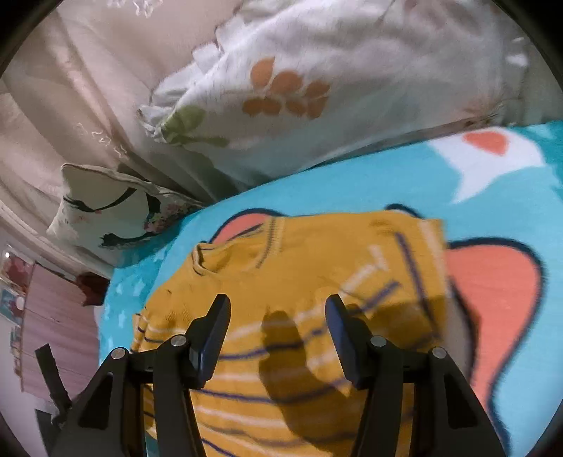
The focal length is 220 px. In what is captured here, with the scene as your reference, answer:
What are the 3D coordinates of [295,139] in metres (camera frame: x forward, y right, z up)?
(0.215, 0.019, 0.111)

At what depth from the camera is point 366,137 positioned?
0.198 meters

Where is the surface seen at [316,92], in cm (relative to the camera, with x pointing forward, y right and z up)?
(15.4, 3.4, 13.0)

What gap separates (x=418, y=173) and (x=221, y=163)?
0.800 feet

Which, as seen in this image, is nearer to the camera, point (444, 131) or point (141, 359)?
point (141, 359)

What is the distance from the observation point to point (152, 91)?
6.96 inches

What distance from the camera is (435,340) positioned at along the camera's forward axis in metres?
0.097

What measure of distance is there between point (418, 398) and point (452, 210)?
160 millimetres

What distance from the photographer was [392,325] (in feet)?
0.369

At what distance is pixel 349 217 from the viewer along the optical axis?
182 mm

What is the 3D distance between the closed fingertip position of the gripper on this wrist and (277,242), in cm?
9.6

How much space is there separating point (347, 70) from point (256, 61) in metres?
0.077

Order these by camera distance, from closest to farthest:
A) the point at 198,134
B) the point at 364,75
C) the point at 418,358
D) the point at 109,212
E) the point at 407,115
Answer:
the point at 418,358, the point at 364,75, the point at 407,115, the point at 198,134, the point at 109,212

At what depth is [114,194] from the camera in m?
0.269

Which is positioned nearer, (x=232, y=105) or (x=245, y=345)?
(x=245, y=345)

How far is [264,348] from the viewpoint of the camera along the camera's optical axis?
0.446 ft

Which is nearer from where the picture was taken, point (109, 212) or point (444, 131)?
point (444, 131)

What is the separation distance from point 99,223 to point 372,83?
44.9 centimetres

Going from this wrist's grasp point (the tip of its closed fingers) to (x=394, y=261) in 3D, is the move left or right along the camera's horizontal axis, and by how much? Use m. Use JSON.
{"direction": "right", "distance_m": 0.083}

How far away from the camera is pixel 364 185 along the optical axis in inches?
8.06

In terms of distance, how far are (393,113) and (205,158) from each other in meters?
0.274

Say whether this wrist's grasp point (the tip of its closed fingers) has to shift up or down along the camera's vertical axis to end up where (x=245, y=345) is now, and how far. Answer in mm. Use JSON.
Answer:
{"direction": "down", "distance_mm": 38}

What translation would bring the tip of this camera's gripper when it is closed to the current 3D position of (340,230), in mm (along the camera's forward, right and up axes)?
(51, 53, 46)

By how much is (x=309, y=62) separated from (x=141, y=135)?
26.7 cm

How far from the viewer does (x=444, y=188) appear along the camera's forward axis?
152mm

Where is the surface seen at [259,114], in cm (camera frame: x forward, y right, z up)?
(18.3, -1.8, 12.4)

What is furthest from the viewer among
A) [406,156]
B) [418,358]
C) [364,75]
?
[406,156]
